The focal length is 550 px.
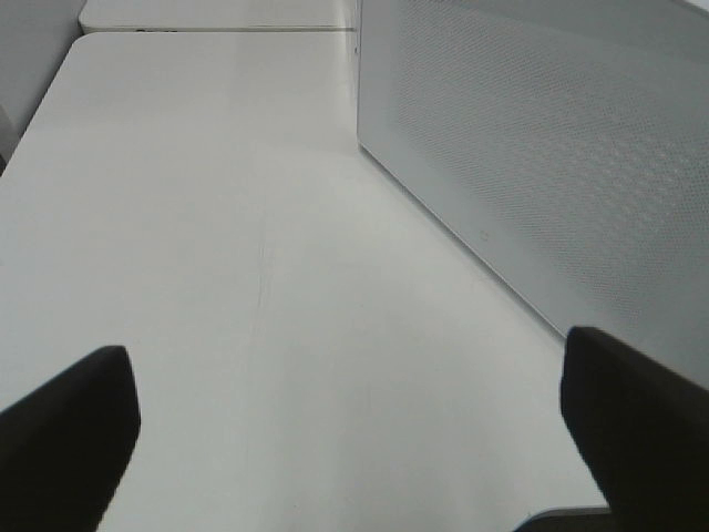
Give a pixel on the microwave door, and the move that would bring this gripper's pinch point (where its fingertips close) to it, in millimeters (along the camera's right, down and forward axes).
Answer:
[554, 145], offset (123, -90, 214)

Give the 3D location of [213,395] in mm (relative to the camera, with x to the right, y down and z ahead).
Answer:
(-97, 107, 383)

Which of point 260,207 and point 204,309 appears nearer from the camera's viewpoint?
point 204,309

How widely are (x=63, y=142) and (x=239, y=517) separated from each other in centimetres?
41.3

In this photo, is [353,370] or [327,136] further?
[327,136]

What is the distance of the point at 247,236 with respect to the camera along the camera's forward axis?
1.569 ft

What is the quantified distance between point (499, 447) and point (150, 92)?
0.507 meters

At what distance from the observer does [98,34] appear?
690mm

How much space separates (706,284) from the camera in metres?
0.286

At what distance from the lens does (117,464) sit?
4.39 inches

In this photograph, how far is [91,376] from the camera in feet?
0.335

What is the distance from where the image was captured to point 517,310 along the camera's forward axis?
1.414 feet

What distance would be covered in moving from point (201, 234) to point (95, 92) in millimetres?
258

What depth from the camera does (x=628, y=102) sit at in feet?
0.925

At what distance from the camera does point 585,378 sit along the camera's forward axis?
4.38 inches

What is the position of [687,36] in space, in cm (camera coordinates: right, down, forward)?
(14.8, -9.1, 24.4)

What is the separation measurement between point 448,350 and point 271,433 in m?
0.140

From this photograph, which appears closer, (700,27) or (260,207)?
(700,27)
